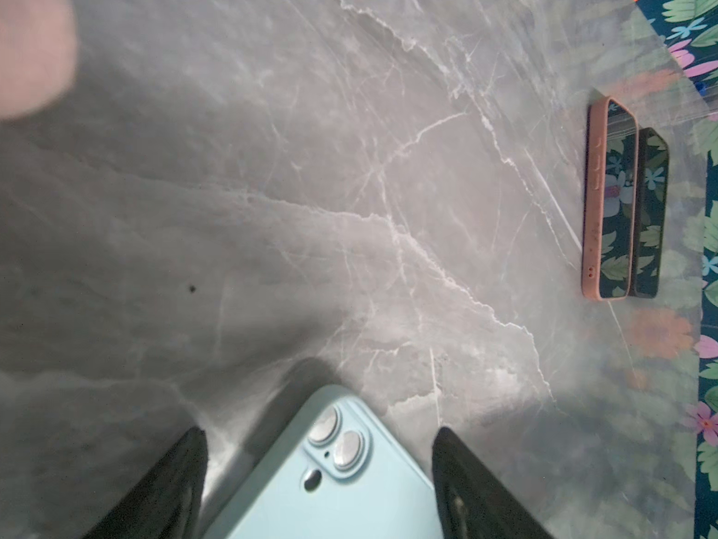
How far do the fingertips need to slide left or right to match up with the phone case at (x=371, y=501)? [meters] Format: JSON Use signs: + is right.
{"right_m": 0.023}

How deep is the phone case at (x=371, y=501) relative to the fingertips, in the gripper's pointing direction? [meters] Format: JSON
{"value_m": 0.017}

